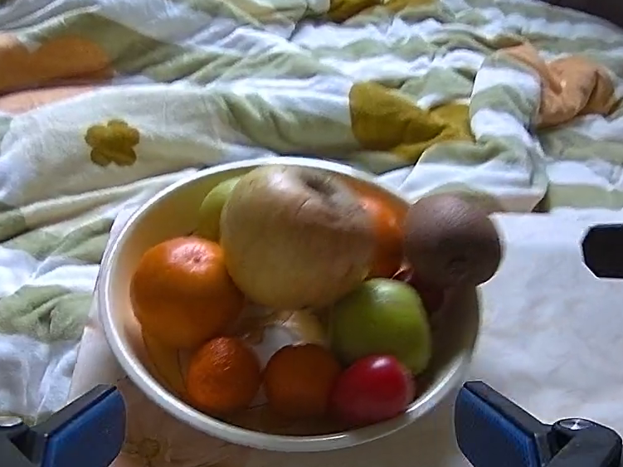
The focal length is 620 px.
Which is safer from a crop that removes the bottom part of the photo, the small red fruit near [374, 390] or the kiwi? the kiwi
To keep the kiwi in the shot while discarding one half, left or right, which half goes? left
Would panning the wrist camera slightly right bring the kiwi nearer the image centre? yes
